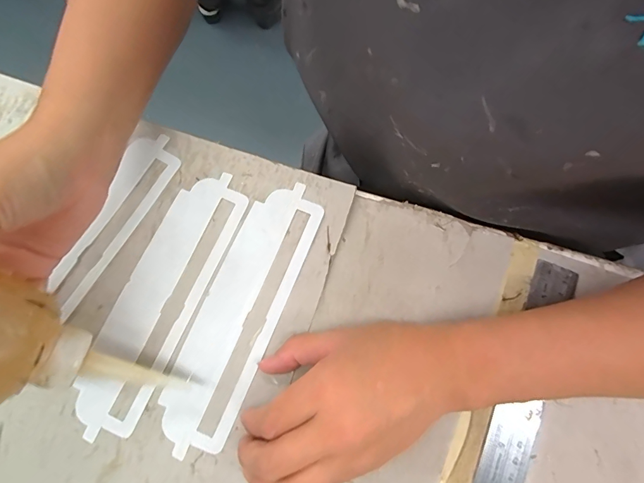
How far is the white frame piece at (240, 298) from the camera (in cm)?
25.6
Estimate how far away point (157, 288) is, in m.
0.26
